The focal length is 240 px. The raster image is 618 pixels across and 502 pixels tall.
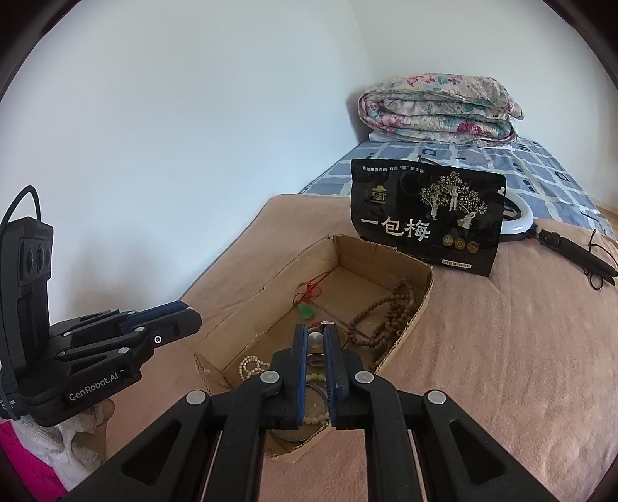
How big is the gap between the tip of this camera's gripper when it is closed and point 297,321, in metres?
0.197

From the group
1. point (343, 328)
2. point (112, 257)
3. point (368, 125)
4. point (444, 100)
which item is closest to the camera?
point (343, 328)

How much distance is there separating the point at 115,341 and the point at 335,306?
0.883 ft

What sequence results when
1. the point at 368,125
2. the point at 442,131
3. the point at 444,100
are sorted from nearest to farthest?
the point at 444,100
the point at 442,131
the point at 368,125

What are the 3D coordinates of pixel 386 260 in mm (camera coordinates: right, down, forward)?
(100, -10, 302)

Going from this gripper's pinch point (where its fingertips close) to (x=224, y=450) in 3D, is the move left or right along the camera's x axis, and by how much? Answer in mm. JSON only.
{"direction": "left", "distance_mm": 22}

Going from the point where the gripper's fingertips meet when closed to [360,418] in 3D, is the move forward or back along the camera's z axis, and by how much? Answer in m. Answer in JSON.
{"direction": "back", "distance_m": 0.067}

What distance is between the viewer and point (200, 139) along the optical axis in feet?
1.344

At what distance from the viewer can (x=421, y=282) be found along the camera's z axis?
269 mm

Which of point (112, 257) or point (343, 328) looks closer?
point (343, 328)

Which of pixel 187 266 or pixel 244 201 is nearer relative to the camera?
pixel 187 266

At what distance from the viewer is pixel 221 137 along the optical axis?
45.0 cm

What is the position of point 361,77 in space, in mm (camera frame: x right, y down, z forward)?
(274, -1030, 950)

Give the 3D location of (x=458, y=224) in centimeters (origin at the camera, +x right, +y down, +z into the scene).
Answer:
(20.6, -6.0, 28.1)

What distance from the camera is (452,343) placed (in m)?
0.234

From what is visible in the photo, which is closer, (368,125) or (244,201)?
(244,201)

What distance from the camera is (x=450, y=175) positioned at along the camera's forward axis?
0.257 meters

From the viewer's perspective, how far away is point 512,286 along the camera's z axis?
25.6cm

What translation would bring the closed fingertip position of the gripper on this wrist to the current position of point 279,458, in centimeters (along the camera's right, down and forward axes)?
(-2.8, 12.2, 2.1)

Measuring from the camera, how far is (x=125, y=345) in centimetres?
9.8

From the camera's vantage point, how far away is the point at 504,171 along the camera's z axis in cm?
53.7

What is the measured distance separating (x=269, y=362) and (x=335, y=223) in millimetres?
315

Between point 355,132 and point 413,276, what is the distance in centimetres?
96.7

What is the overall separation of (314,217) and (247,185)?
0.192 meters

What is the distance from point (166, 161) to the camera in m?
0.361

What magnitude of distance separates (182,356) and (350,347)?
262 mm

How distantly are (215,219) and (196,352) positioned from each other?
0.334 meters
